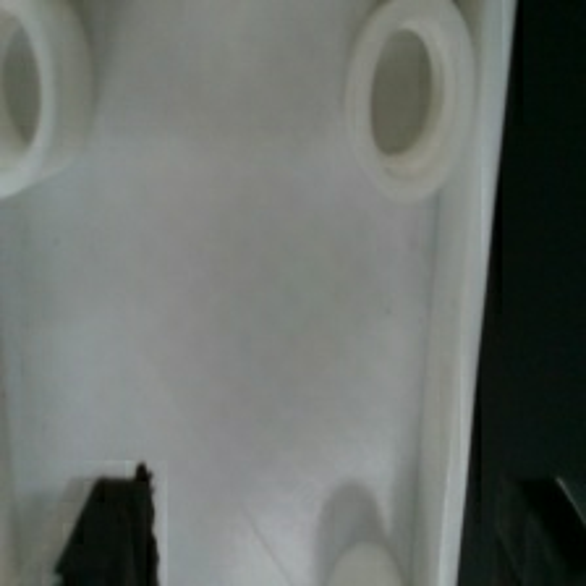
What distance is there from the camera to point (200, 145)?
0.459 ft

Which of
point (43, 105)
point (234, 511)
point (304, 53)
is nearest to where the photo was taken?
point (43, 105)

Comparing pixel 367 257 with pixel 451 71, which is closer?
pixel 451 71

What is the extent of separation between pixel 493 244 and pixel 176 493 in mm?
128

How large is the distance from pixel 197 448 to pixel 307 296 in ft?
0.171

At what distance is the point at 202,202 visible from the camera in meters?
0.142

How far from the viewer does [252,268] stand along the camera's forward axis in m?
0.146

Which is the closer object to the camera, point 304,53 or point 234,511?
point 304,53

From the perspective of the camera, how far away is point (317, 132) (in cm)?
14.1

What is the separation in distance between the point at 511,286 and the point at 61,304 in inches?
6.35

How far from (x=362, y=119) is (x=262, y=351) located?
0.059m

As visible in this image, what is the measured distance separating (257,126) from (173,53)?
0.098ft

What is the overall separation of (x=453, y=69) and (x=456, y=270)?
40mm

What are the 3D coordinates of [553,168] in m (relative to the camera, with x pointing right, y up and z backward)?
(0.091, 0.024, -0.148)

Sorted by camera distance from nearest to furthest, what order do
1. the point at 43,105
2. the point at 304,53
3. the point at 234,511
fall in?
the point at 43,105
the point at 304,53
the point at 234,511

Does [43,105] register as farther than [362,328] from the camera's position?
No

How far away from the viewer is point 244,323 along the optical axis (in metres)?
0.149

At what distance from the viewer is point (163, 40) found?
135 millimetres

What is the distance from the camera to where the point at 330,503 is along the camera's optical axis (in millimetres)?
161

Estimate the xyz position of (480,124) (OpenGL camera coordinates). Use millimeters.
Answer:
(60, 30, -136)

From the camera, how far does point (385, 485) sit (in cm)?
16.1

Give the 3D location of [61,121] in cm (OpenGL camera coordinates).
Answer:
(-6.8, 2.7, -12.0)

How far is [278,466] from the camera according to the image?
0.516 ft
